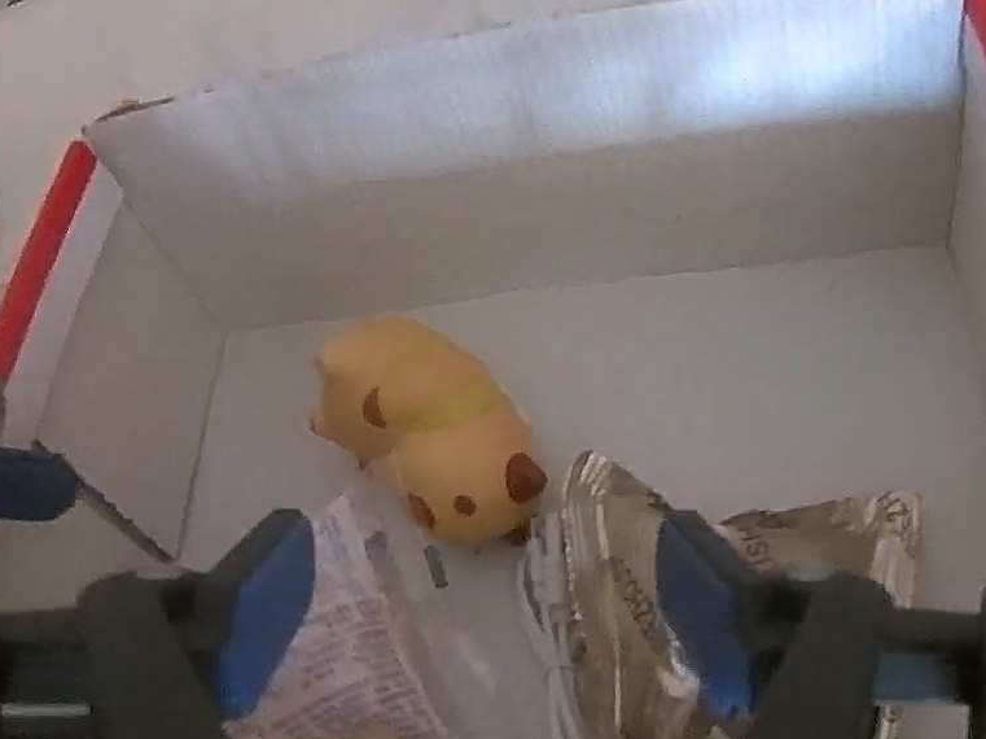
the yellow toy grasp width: 4.3 centimeters
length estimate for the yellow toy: 7.7 centimeters
